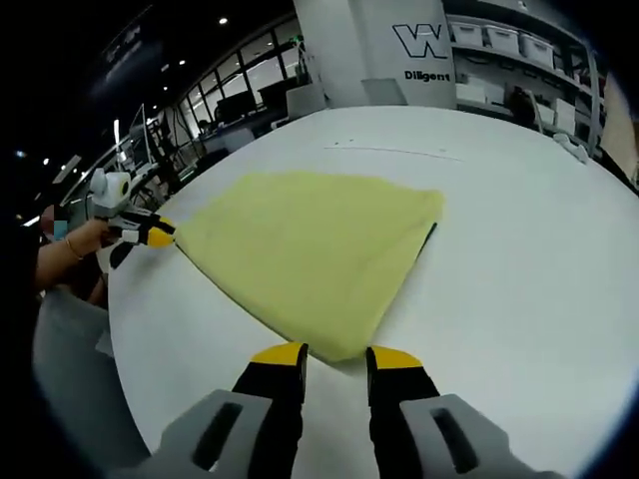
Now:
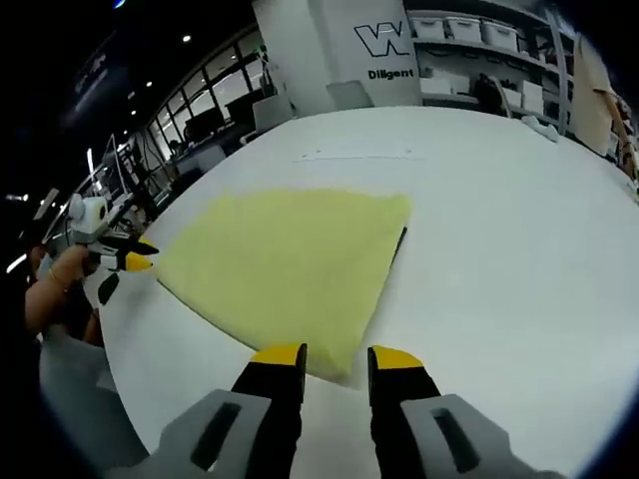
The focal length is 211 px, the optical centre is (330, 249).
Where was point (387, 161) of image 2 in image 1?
[420, 157]
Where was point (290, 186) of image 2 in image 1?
[319, 170]
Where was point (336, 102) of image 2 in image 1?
[371, 97]
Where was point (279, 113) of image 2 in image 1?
[312, 102]
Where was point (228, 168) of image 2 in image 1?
[256, 149]
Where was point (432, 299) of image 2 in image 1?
[455, 299]
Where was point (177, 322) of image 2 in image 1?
[186, 293]
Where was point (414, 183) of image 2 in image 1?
[446, 181]
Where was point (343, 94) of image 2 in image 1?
[378, 90]
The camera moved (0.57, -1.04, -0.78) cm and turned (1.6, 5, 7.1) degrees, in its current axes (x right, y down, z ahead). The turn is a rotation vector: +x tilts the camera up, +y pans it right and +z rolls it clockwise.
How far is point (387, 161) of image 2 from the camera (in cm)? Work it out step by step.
Match in image 1: (420, 157)
Lens distortion: too large to triangulate
Estimated depth ≈ 36.6 cm
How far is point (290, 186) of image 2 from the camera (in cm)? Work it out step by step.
Match in image 1: (319, 170)
Lens distortion: small
Without the rotation = (319, 170) rotated by (-1.6, -5, -7.1) degrees = (291, 179)
Disparity in y = 179 - 186 = -7 px, too small to triangulate
Estimated depth ≈ 39.3 cm
